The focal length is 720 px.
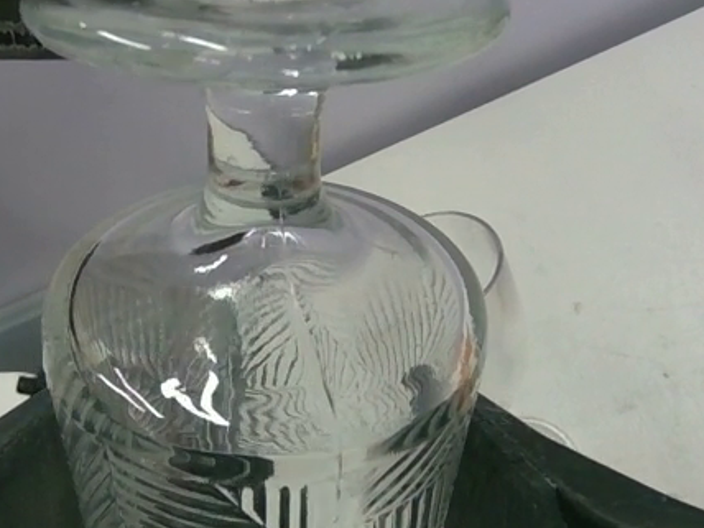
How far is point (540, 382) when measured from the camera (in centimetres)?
46.7

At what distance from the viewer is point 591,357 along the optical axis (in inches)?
18.35

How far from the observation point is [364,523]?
0.304ft

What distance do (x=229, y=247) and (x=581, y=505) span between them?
0.05 metres

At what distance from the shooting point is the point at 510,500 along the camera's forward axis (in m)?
0.10

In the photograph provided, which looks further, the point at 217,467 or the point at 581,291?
the point at 581,291

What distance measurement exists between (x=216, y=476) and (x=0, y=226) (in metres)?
0.64

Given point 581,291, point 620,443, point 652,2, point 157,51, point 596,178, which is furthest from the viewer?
point 652,2

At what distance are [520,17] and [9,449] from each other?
592mm

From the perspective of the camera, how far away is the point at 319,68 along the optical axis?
0.07 meters

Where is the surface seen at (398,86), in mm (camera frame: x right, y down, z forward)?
(38, -152, 629)

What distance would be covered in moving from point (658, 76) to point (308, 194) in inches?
22.39

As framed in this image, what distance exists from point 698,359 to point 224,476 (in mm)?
423

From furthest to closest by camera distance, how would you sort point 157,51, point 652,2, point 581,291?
point 652,2 → point 581,291 → point 157,51

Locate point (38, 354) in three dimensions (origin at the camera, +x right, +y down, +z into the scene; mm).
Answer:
(-301, 86, 654)

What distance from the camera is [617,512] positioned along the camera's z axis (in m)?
0.08

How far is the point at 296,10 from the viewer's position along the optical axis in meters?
0.08

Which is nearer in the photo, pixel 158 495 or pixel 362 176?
pixel 158 495

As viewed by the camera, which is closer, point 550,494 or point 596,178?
point 550,494

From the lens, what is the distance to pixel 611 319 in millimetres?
478

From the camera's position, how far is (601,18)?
2.062 ft

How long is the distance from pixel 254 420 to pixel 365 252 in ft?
0.09

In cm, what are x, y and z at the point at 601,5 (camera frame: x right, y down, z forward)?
(20.2, -21.1, 62.0)
